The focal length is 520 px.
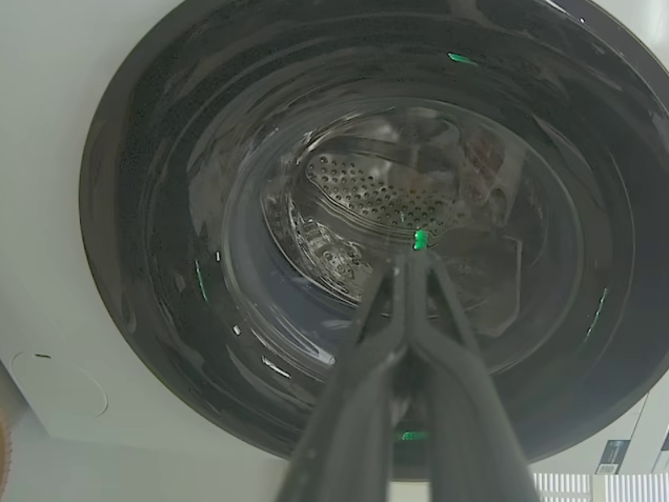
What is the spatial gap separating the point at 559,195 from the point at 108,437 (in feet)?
2.00

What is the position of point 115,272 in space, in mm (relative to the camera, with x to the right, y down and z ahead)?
(-182, 17, 469)

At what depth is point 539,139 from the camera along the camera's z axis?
348 millimetres

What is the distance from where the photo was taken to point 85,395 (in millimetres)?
647

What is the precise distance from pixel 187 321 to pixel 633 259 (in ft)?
1.27

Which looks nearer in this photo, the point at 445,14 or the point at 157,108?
the point at 445,14

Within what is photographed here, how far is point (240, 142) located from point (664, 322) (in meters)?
0.37

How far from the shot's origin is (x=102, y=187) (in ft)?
1.40

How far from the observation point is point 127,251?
458mm

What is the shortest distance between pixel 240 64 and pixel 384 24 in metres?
0.10

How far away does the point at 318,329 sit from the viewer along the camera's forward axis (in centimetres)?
53.6

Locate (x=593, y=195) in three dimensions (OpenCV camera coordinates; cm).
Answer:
(19.1, -4.1, 35.8)

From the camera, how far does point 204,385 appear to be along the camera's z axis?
0.53 metres

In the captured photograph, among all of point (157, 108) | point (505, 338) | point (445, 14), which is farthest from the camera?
point (505, 338)

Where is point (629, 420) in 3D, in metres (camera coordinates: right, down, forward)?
(0.325, 0.190, 0.531)

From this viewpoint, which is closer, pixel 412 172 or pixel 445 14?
pixel 445 14

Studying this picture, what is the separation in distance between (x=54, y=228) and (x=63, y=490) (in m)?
0.45

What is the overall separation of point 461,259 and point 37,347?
471 millimetres

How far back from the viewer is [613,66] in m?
0.29

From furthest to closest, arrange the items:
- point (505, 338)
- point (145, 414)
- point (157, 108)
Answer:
point (145, 414) > point (505, 338) > point (157, 108)

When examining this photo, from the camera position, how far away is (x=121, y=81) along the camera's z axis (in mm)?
369

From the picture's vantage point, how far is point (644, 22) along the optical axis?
0.962 feet
